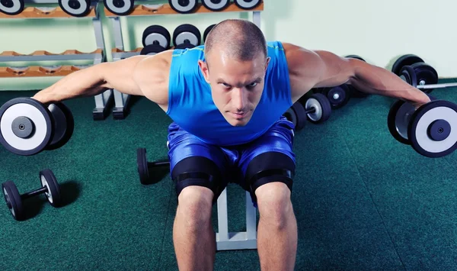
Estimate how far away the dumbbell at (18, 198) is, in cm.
202.1
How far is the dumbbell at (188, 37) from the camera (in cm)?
290.8
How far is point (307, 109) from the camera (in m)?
2.729
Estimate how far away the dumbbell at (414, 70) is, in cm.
305.1
